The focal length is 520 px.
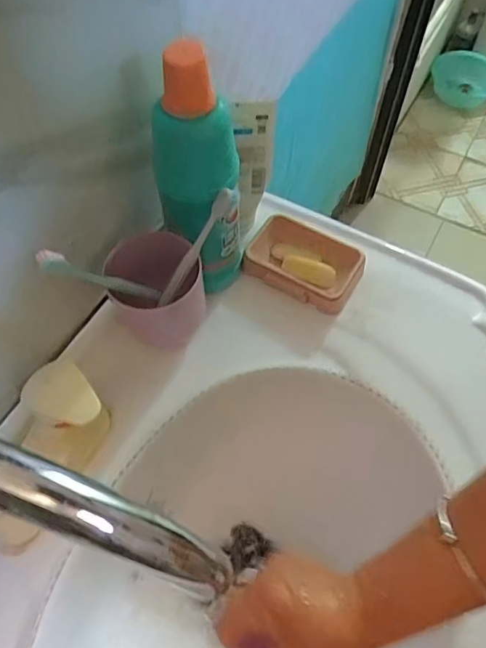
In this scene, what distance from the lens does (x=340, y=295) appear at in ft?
1.75

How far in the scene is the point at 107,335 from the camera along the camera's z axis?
50.2cm

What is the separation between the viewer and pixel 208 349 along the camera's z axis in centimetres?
51.3

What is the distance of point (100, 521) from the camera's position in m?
0.18

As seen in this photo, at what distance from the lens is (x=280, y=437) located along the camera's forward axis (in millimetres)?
608

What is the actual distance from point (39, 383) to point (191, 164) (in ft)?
0.71

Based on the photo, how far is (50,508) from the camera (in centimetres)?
17.9

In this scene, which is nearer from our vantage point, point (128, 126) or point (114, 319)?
point (128, 126)

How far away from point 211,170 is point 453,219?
1.25 meters

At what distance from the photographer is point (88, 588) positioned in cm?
47.8

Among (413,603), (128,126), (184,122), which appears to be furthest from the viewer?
(128,126)

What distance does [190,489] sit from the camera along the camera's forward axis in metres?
0.61

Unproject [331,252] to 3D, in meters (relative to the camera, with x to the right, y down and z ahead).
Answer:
(0.095, -0.077, 0.559)

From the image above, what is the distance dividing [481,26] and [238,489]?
6.375 feet

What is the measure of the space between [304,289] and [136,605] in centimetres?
35.3

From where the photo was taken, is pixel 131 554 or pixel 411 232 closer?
pixel 131 554

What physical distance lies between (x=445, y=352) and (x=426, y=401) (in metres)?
0.06

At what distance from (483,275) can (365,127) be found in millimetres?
519

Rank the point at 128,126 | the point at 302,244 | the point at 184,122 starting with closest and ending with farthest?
the point at 184,122 → the point at 128,126 → the point at 302,244

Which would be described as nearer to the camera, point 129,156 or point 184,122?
point 184,122

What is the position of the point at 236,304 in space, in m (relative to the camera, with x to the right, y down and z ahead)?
(-0.007, -0.020, 0.542)

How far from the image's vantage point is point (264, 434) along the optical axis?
1.997 feet

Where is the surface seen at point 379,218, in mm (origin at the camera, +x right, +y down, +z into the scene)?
(402, -311, 1529)
